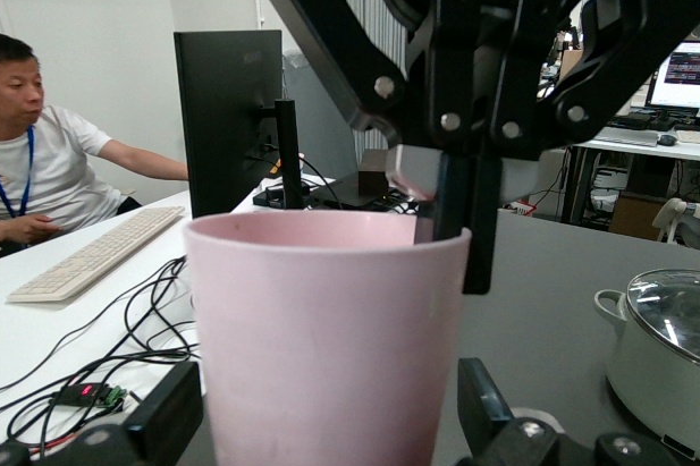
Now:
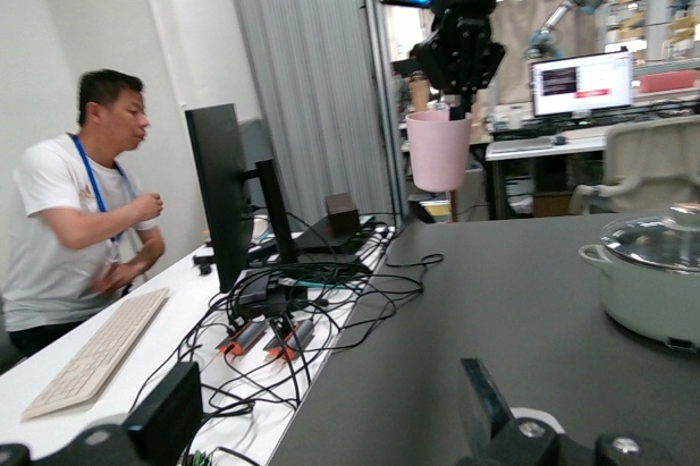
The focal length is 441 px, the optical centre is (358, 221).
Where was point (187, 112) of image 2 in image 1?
[177, 35]
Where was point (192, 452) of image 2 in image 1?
[111, 387]
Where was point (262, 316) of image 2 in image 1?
hidden
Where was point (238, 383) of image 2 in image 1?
[193, 327]
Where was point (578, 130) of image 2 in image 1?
[694, 132]
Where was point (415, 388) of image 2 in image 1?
hidden
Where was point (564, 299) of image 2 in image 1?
[567, 339]
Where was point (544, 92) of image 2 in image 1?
[666, 78]
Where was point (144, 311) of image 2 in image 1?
[151, 225]
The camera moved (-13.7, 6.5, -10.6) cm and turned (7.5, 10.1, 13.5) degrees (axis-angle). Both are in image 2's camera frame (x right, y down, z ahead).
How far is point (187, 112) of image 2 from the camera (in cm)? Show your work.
In image 1: (177, 35)
Lens distortion: small
With the camera's turn undone = (177, 35) rotated by (-7.5, -10.1, -13.5) degrees = (53, 143)
Shift in x = 53 − 187 = -134 px
Pixels from centre = 53 − 358 = -305 px
Depth = (focal length × move right − pixels from centre × move ahead) ÷ shift = (441 × (-13.7) − (-305) × (-10.6)) ÷ (-134) = (-6041.7 − 3233) ÷ (-134) = -9274.7 ÷ (-134) = 69.2 cm
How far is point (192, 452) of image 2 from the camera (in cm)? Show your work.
In image 1: (111, 387)
Lens distortion: small
With the camera's turn undone = (111, 387) rotated by (-7.5, -10.1, -13.5) degrees = (38, 559)
Shift in x = 38 − 192 = -154 px
Pixels from centre = 38 − 358 = -320 px
Depth = (focal length × move right − pixels from centre × move ahead) ÷ shift = (441 × (-13.7) − (-320) × (-10.6)) ÷ (-154) = (-6041.7 − 3392) ÷ (-154) = -9433.7 ÷ (-154) = 61.3 cm
